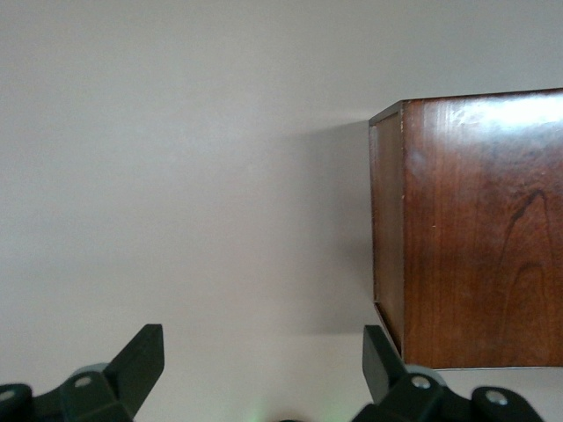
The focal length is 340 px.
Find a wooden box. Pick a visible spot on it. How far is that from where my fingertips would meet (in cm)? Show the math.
Where the fingertips would meet: at (262, 343), depth ≈ 16.4 cm
Wooden box: at (468, 167), depth ≈ 40.0 cm
Ahead = object depth - fingertip depth = 40.0 - 16.4 = 23.6 cm
Right of the fingertips ≈ 22.8 cm
Down from the fingertips ≈ -11.8 cm
Distance = sqrt(ahead^2 + right^2 + down^2) = sqrt(23.6^2 + 22.8^2 + (-11.8)^2) = 34.9 cm
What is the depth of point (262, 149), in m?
0.623
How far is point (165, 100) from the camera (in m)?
0.621
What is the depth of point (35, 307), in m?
0.703
